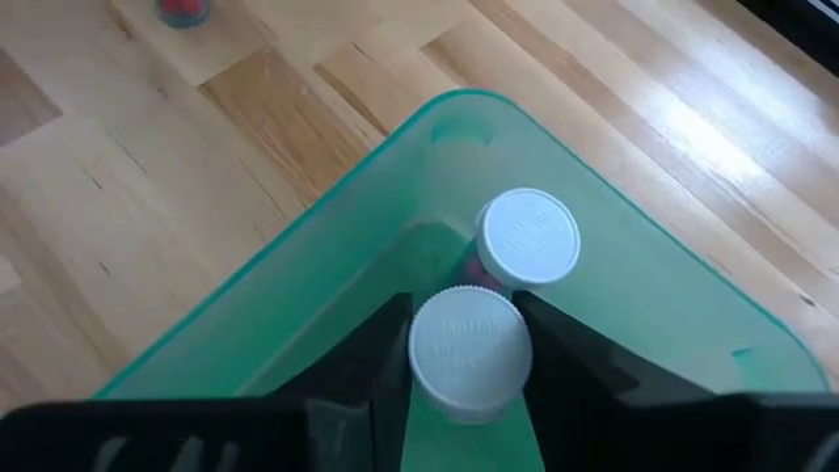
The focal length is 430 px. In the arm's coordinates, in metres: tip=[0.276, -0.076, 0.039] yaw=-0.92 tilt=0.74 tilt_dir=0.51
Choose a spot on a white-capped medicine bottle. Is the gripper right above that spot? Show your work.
White-capped medicine bottle: pixel (469, 352)
Going straight down, the gripper lands at: (470, 309)
Offset right in the image ≈ -0.004 m
Offset up in the image ≈ -0.012 m
Image right, in the arm's axes = (cos(yaw), sin(yaw)) = (cos(-0.92), sin(-0.92)) = (0.606, -0.796)
Image up, in the arm's axes = (-sin(yaw), cos(yaw)) = (0.796, 0.606)
Move = offset right × image right + offset up × image up = -0.004 × (0.606, -0.796) + (-0.012) × (0.796, 0.606) = (-0.012, -0.004) m
New position = tip + move = (0.276, -0.076) + (-0.012, -0.004) = (0.264, -0.080) m
Distance to move = √((-0.012)² + (-0.004)²) = 0.013 m
Lined up (within 0.02 m)? 0.013 < 0.02, so yes
